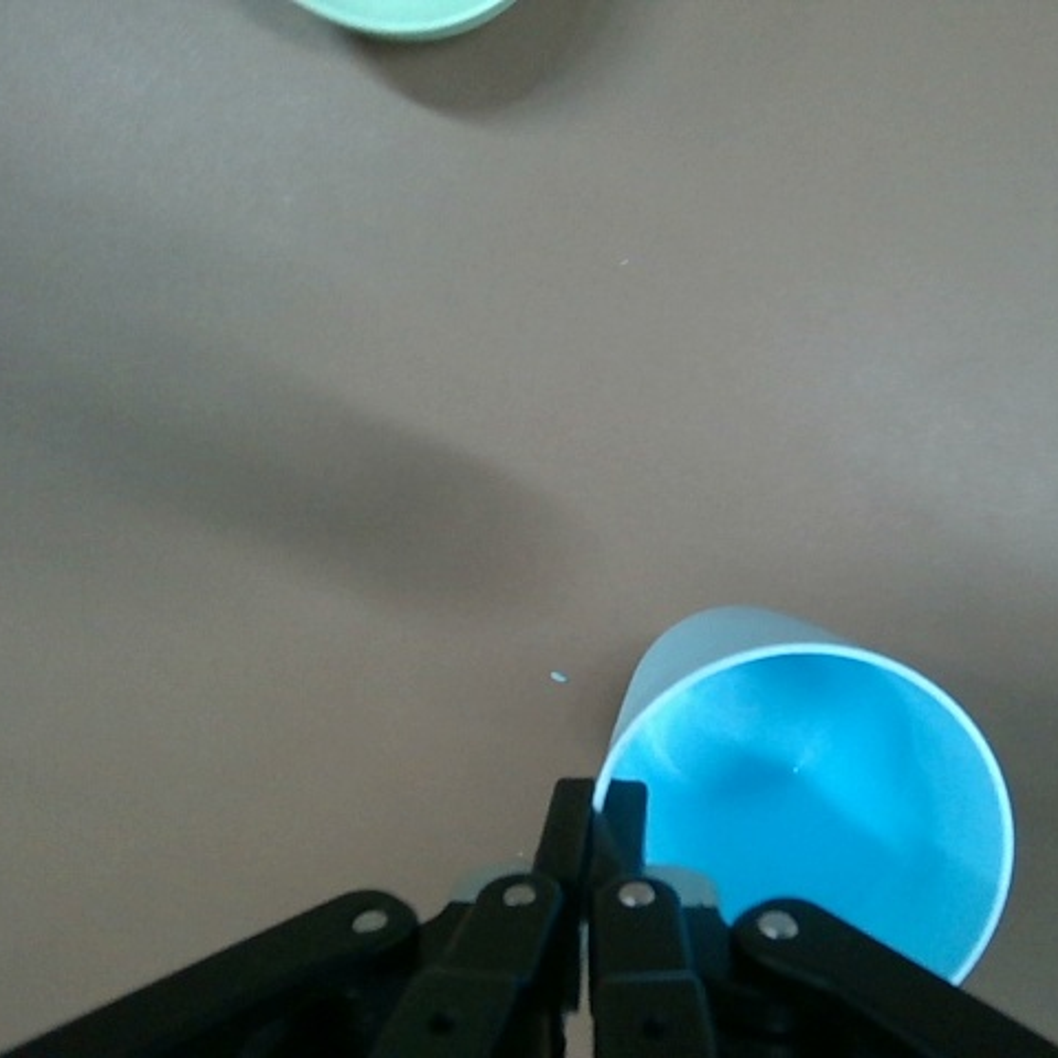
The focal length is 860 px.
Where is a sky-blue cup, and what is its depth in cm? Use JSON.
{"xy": [814, 772], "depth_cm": 21.9}
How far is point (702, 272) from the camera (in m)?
0.37
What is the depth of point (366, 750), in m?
0.41
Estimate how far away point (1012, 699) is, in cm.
42.8
